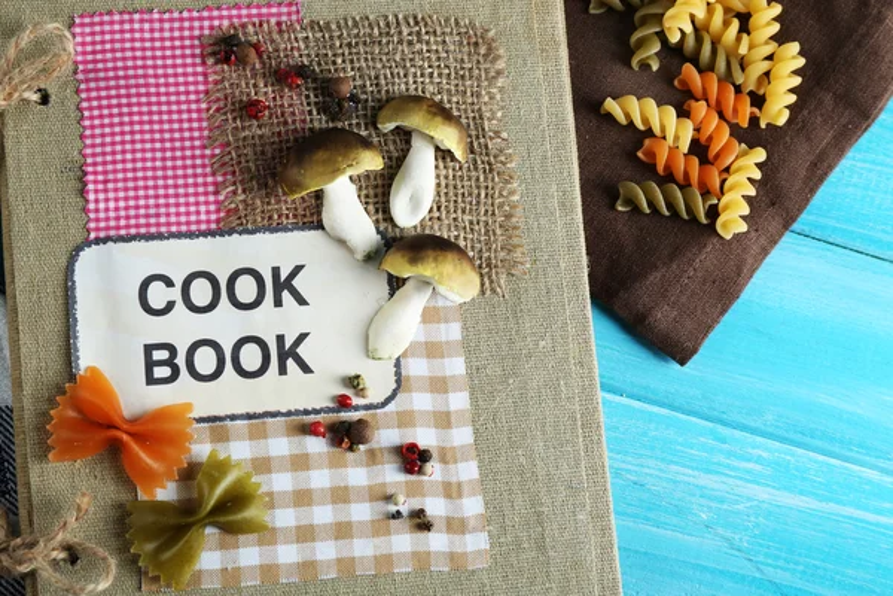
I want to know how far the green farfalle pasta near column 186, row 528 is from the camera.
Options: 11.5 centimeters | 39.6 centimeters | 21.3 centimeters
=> 39.6 centimeters
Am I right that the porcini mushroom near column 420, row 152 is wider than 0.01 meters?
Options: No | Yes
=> Yes
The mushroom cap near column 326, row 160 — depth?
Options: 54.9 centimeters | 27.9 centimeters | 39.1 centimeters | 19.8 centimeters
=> 39.1 centimeters
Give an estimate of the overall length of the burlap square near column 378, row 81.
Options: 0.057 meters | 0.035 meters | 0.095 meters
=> 0.095 meters
